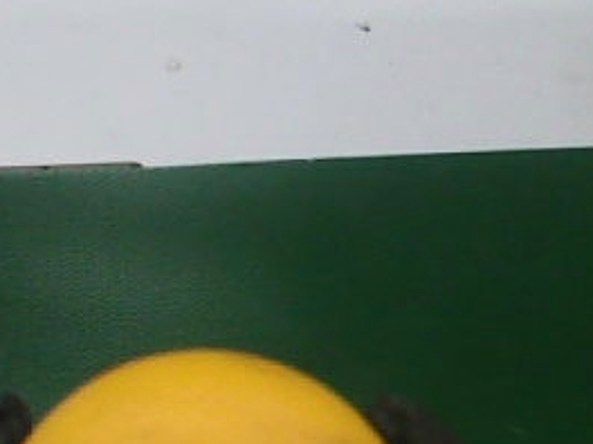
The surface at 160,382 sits 10.9 centimetres from the camera.
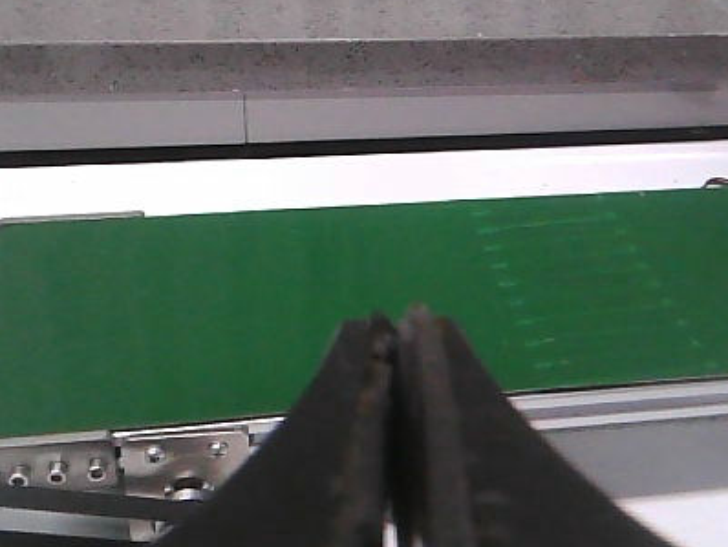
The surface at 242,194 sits 62.9 centimetres from the camera.
